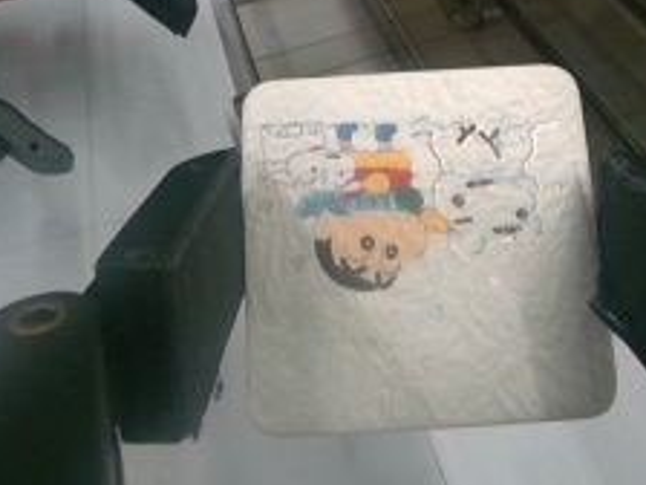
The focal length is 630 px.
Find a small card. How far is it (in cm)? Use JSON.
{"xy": [419, 212], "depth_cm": 9.2}
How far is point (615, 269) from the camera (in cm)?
8.9
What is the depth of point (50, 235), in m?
0.23
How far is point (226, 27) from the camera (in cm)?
31.5
